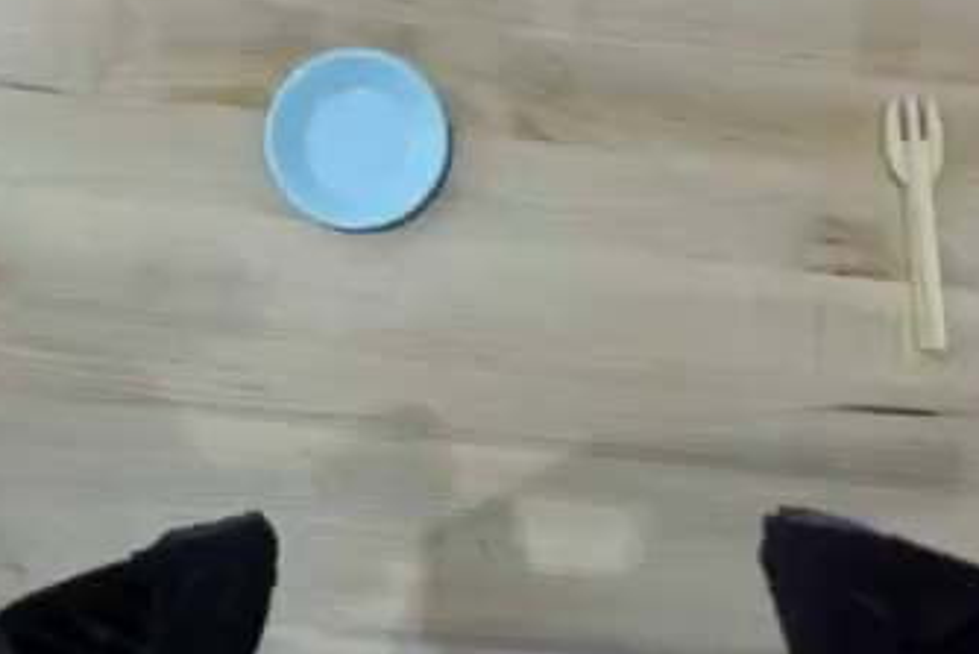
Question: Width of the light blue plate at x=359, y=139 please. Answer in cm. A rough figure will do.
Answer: I'd put it at 8 cm.

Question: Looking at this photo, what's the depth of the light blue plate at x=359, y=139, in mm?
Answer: The camera is 470 mm from the light blue plate at x=359, y=139.

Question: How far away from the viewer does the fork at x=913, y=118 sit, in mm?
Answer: The camera is 481 mm from the fork at x=913, y=118.

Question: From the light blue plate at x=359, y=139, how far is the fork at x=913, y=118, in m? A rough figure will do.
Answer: They're about 0.25 m apart.

